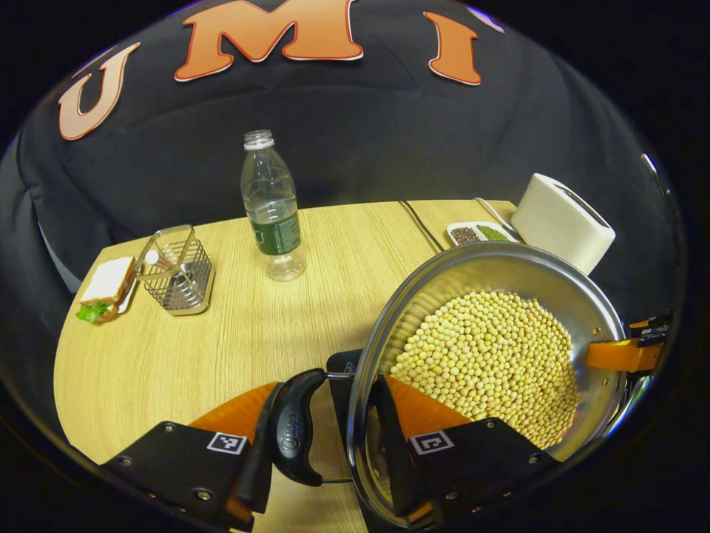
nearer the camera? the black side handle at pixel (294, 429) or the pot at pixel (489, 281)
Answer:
the black side handle
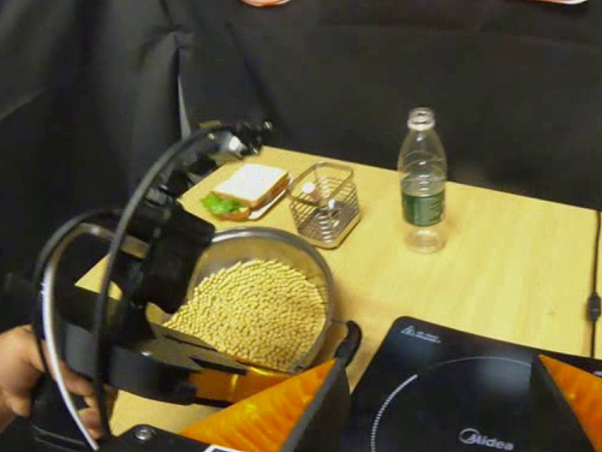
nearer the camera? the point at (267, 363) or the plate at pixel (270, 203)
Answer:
the point at (267, 363)
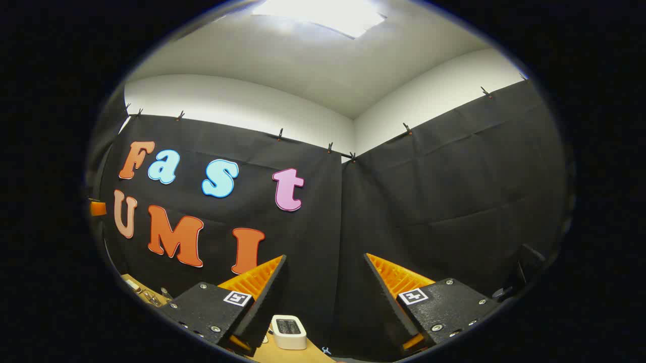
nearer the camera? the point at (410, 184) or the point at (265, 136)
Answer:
the point at (410, 184)
